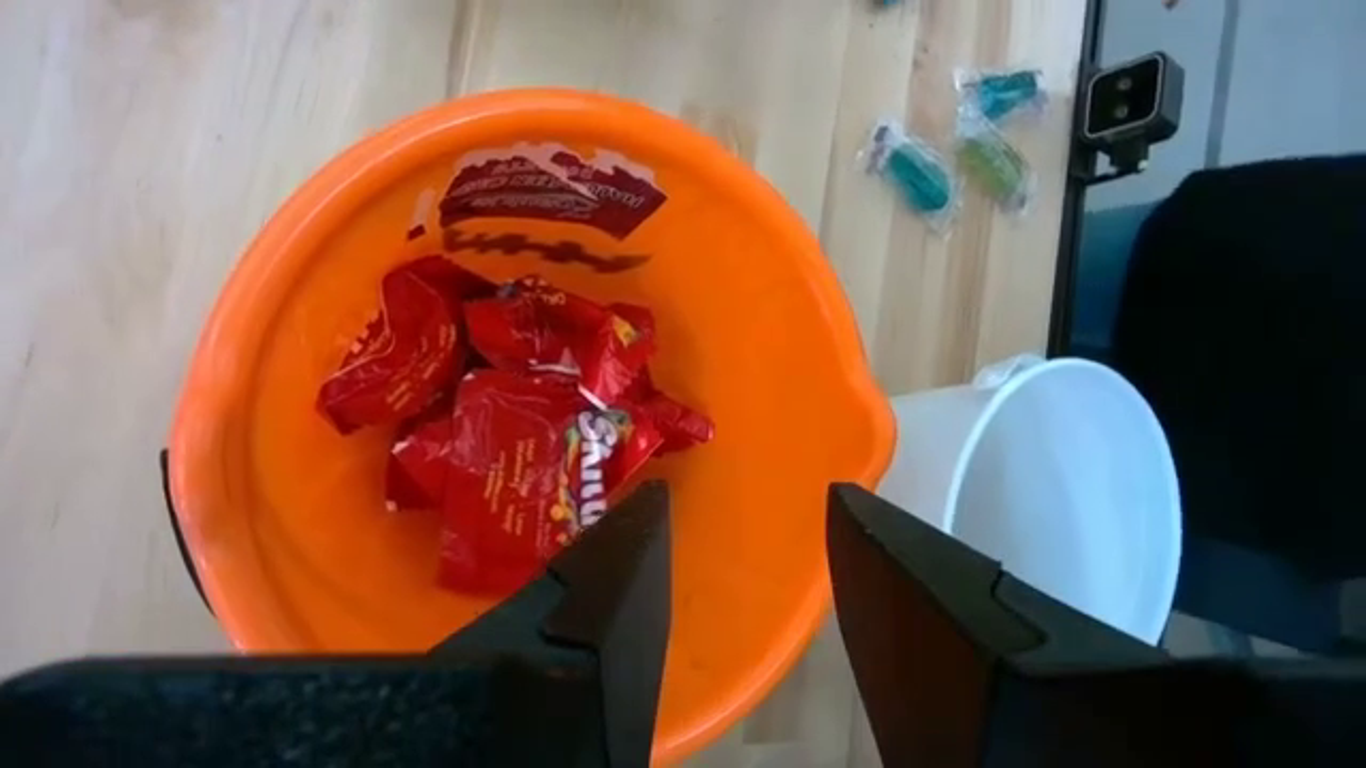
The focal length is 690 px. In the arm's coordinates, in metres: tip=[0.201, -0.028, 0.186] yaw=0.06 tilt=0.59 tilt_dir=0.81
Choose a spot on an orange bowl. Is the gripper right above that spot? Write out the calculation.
Orange bowl: at (314, 564)
Going straight down, the gripper lands at: (548, 462)
Error right in the image: about -0.066 m
Error up in the image: about -0.021 m
Image right, in the arm's axes = (cos(yaw), sin(yaw)) = (cos(0.06), sin(0.06)) = (0.998, 0.060)
Image up, in the arm's axes = (-sin(yaw), cos(yaw)) = (-0.060, 0.998)
Move = error right * image right + error up * image up = -0.066 * (0.998, 0.060) + (-0.021) * (-0.060, 0.998) = (-0.065, -0.025) m
New position = tip + move = (0.201, -0.028) + (-0.065, -0.025) = (0.136, -0.053) m
Length of the move = sqrt((-0.065)^2 + (-0.025)^2) = 0.070 m
Lined up (within 0.02 m)? 0.070 >= 0.02, so no
